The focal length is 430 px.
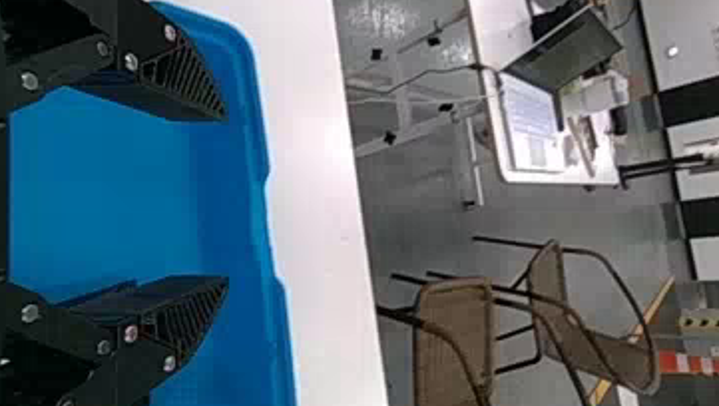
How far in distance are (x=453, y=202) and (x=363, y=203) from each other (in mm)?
654

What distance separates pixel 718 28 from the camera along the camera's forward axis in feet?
24.80

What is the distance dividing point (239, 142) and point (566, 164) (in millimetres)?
1210

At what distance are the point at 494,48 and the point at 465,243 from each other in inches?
49.95

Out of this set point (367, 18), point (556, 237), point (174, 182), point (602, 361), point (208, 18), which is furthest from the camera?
point (556, 237)

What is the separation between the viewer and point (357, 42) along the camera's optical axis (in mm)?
1847

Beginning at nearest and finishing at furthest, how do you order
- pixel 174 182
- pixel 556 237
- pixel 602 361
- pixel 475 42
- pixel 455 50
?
pixel 174 182, pixel 475 42, pixel 602 361, pixel 455 50, pixel 556 237

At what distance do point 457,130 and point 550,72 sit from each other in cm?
115.4

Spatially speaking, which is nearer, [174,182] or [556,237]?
[174,182]

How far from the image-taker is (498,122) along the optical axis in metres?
1.00

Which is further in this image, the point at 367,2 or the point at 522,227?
the point at 522,227

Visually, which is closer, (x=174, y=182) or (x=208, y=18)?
(x=208, y=18)

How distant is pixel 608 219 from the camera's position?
175.25 inches

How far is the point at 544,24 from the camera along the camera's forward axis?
1267 mm

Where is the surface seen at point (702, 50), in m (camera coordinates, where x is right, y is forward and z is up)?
(6.382, 7.758, 2.842)

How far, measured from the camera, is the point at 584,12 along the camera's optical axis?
0.90 m

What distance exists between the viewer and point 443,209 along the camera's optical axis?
207.6 cm

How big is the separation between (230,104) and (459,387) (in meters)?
1.18

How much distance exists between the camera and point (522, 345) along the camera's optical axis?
2435 mm

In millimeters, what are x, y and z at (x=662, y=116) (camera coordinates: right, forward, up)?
(6047, 8372, 1733)

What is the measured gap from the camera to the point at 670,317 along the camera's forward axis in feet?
20.52

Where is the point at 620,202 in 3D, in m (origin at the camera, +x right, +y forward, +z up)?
(3.086, 5.001, 0.012)

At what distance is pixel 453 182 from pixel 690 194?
27.418ft
